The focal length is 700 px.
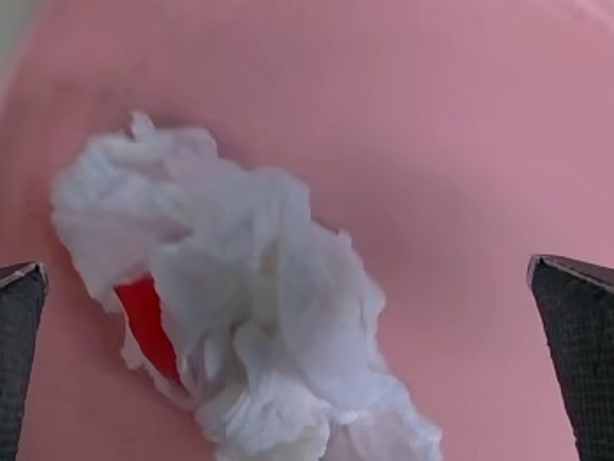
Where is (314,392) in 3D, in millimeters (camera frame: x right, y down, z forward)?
(1, 28, 123)

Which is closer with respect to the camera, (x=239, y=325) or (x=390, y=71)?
(x=239, y=325)

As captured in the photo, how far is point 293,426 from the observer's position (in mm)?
121

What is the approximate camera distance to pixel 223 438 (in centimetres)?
11.6

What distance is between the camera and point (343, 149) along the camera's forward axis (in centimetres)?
16.9

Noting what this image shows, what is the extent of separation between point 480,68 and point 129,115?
93mm

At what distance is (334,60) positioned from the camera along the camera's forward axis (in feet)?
0.577

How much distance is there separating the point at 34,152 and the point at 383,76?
8.9cm

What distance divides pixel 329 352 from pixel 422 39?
0.317 ft

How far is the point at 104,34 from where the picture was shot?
14.8 cm

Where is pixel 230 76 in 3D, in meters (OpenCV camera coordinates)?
(-0.018, -0.036, 0.164)

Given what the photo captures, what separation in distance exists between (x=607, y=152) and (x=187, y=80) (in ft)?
0.361

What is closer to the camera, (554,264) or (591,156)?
(554,264)

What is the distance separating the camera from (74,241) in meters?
0.131

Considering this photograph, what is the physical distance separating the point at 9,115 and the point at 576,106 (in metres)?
0.142

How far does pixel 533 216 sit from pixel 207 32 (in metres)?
0.091

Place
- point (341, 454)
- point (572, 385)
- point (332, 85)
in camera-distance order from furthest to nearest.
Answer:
point (332, 85) → point (341, 454) → point (572, 385)

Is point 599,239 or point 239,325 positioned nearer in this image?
point 239,325

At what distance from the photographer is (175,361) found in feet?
0.409

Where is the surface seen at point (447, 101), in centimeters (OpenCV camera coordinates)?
(3.5, -3.3, 18.2)

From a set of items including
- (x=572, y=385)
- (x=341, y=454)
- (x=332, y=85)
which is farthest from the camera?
(x=332, y=85)

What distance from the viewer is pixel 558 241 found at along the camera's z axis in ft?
0.583

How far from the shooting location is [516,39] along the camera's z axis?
0.632 feet
